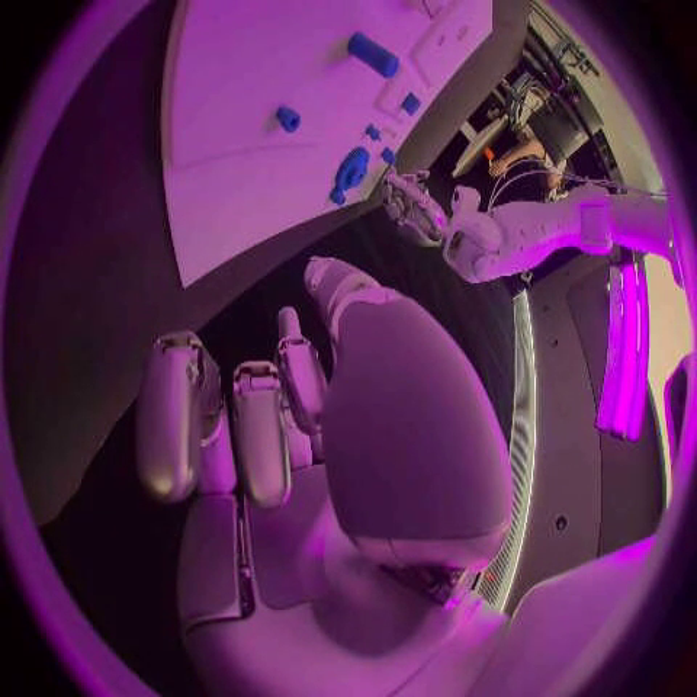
What's the as-the-crow-flies distance from point 201,237 to point 276,204, in mm? Roughly is fine.
92

Where along the depth axis is point 295,132, counting from the camera, in mm? Roughly is fine.
130

How far is point 305,214 to point 369,180, in mm? Roughly is fine.
168

Depth of point 369,180 minus depth of point 193,262, in mm? Roughly is fine.
183

